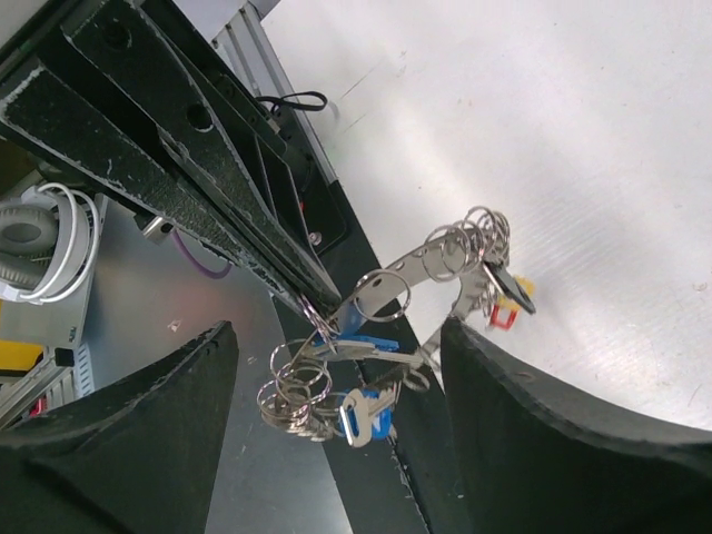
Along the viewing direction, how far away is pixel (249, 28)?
~63.9 cm
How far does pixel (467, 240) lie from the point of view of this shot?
~20.7 cm
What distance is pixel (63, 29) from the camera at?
~13.9 cm
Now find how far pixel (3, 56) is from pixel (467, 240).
~17.8 cm
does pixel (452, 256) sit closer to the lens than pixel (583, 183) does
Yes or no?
yes
